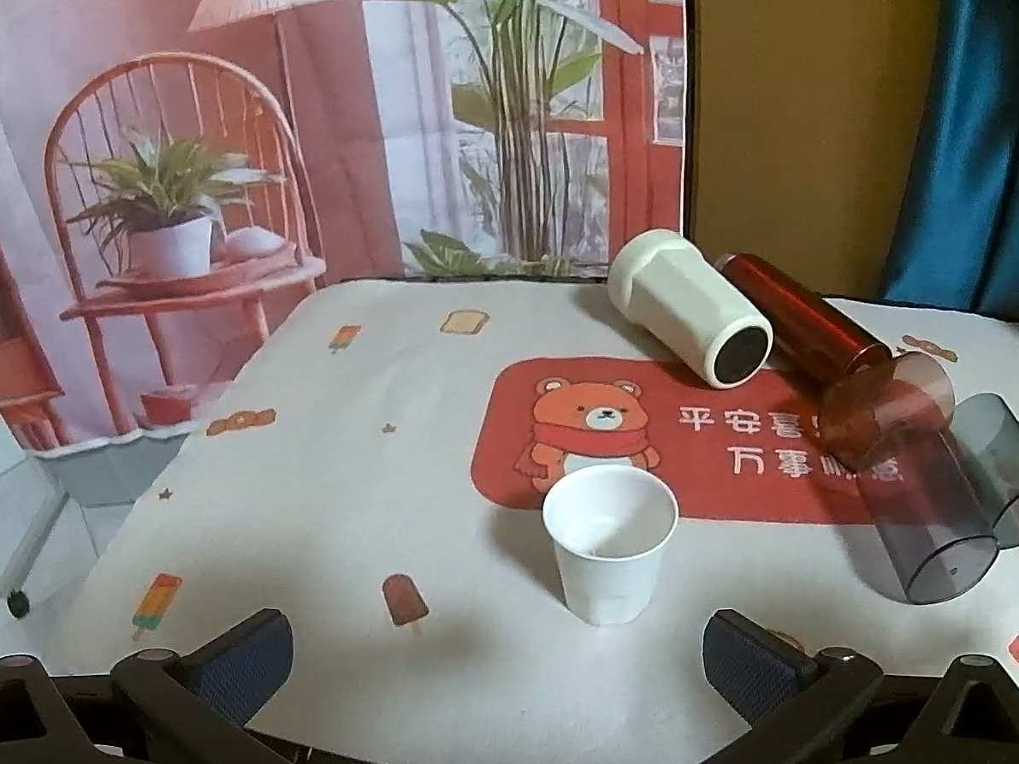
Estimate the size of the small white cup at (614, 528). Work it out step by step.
Real size ≈ 8.2 cm
Edge pixels: (597, 465), (638, 615)
Size in the image = √((638 − 597)² + (615 − 465)²) = 156 px
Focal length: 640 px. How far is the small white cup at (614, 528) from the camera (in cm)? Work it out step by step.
Distance = focal length × real size ÷ size in the image = 640 × 8.2 ÷ 156 = 33.6 cm
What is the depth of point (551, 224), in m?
0.799
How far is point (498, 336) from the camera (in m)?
0.568
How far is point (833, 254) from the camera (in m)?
0.646
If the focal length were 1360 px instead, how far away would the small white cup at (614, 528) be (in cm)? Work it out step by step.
Distance = focal length × real size ÷ size in the image = 1360 × 8.2 ÷ 156 = 71.5 cm
